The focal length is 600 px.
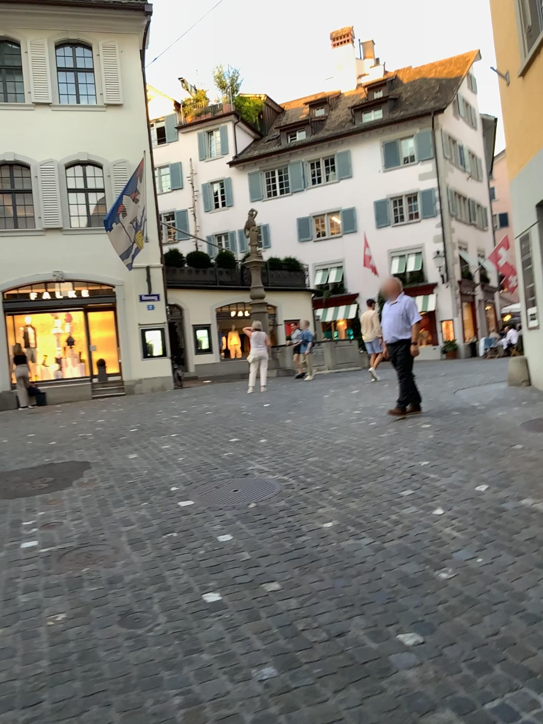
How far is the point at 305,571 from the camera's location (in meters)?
3.16

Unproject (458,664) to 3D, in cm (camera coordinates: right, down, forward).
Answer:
(72, 119, 231)

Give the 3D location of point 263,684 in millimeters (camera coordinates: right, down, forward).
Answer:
(-27, 1234, 2254)

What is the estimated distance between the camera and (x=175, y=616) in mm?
2758

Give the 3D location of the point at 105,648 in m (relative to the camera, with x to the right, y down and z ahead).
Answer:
(-0.69, 1.23, 2.53)

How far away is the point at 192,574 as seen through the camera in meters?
3.19

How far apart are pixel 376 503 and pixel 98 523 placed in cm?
190

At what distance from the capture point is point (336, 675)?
229 cm

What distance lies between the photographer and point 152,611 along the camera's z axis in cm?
282

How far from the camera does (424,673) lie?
2271 mm

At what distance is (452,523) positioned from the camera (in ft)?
12.1

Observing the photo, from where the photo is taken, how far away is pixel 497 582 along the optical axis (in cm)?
292

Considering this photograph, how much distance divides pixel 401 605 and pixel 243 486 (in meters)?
2.19

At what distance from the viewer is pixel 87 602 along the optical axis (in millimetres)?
2936
